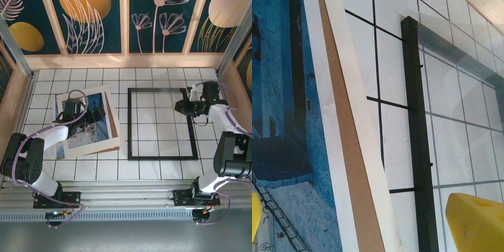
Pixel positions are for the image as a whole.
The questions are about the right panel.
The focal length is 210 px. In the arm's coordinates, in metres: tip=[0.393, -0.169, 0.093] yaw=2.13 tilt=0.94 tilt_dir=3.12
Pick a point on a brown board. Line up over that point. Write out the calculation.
Brown board: pixel (346, 136)
Spot straight below the gripper: (288, 196)
Gap right in the picture ≈ 0.052 m
Gap up in the picture ≈ 0.053 m
Picture right, in the arm's axes = (cos(yaw), sin(yaw)) = (cos(2.13), sin(2.13)) = (-0.531, 0.848)
Picture up, in the arm's axes = (-sin(yaw), cos(yaw)) = (-0.848, -0.531)
Move = gap right × picture right + gap up × picture up = 0.052 × (-0.531, 0.848) + 0.053 × (-0.848, -0.531) = (-0.073, 0.016) m
New position = tip + move = (0.393, -0.169) + (-0.073, 0.016) = (0.320, -0.153) m
Length of the move = √((-0.073)² + 0.016²) = 0.075 m
Lined up already (within 0.02 m)? 0.075 ≥ 0.02, so no
